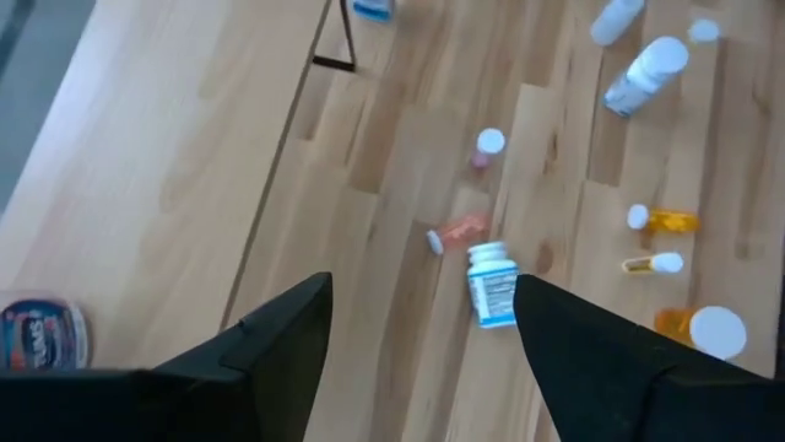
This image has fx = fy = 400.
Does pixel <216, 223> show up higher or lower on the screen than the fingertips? In the frame, pixel <216, 223> appears higher than the fingertips.
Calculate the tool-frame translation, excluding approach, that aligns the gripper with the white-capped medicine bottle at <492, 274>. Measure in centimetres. You'd move 8.6 centimetres right and 12.7 centimetres down.
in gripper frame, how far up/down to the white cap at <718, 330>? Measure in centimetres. The gripper's vertical error to the white cap at <718, 330>, expressed in its own frame, is 15.7 centimetres down.
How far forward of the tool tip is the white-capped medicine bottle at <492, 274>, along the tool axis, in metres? About 0.260 metres along the axis.
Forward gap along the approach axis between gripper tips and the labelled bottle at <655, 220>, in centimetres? That'd be 30.8 centimetres.
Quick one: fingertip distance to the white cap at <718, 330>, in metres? 0.382 metres, roughly.
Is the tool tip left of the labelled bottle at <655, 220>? Yes
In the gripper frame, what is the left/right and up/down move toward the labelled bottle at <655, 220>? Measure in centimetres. The gripper should go 27.1 centimetres right and 8.7 centimetres down.
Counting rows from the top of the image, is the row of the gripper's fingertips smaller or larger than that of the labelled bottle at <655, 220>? The row number is larger for the gripper's fingertips.
